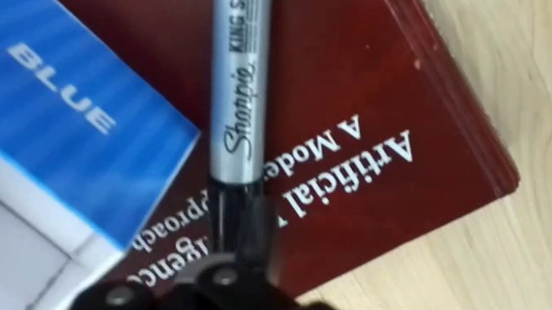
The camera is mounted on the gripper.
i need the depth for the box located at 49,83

20.0 cm.

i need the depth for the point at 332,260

26.8 cm.

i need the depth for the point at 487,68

26.5 cm.

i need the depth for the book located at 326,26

22.7 cm.

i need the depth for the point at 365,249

26.4 cm.

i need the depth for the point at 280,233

26.7 cm.

